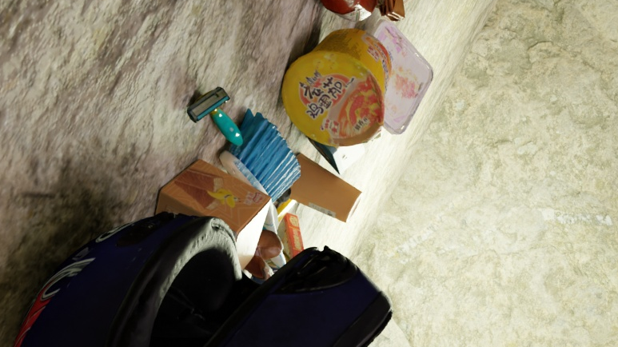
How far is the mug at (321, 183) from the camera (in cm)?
120.5
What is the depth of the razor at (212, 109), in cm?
76.5
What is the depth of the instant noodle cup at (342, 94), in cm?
97.2
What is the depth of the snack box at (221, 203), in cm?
78.6
